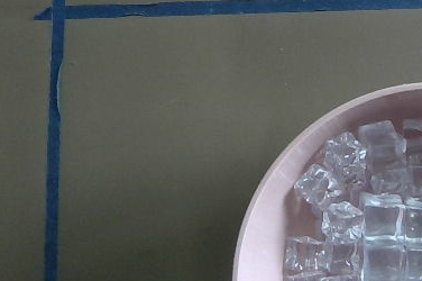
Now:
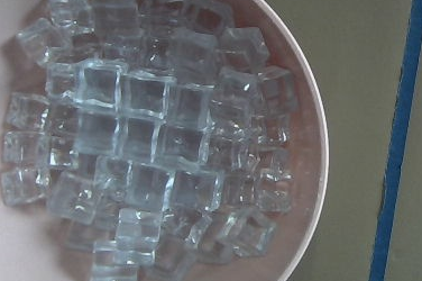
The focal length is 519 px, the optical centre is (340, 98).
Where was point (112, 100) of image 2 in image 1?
[393, 233]
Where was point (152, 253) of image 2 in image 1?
out of view
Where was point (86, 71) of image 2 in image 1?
[366, 208]
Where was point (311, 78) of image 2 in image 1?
out of view
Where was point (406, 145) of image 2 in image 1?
out of view
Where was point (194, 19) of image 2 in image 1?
out of view
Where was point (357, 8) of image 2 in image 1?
out of view
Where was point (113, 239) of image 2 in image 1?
out of view
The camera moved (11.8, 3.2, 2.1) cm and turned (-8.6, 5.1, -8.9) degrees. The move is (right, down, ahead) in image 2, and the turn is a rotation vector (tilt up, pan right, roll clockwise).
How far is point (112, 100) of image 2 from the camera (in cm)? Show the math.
Same point in image 1: (393, 233)
Lens distortion: small
Corrected for the turn = (393, 233) rotated by (8.6, -5.1, 8.9) degrees = (331, 155)
Parallax in x = 331 - 112 = 219 px
Pixels from centre = 331 - 340 = -9 px
Depth = (focal length · move right - pixels from centre · move ahead) / parallax = (519 · 11.8 - (-9) · 2.1) / 219 = (6124.2 - (-18.9)) / 219 = 6143.1 / 219 = 28.1 cm
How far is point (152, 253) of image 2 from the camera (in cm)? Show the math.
Same point in image 1: out of view, so can't triangulate
Depth by eye ≈ 29.3 cm
